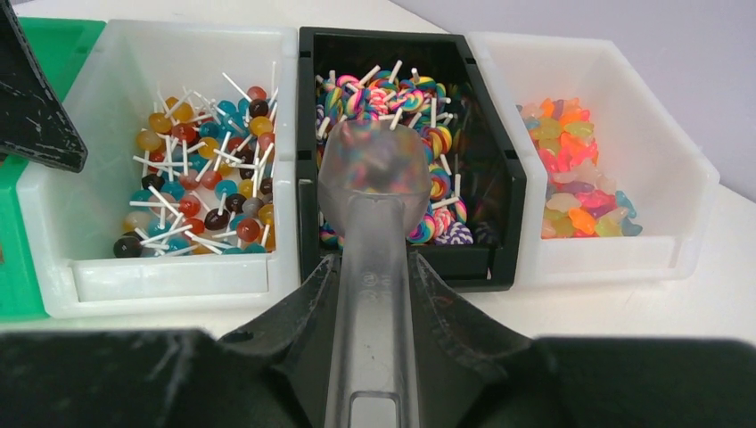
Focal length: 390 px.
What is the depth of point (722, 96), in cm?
30.2
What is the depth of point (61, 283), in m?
0.18
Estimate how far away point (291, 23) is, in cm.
42.2
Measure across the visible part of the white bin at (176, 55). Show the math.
True size: about 12.0 cm
Opposite edges: (26, 169), (293, 167)
Size in pixels = sqrt((293 - 26)^2 + (169 - 167)^2) = 267 px
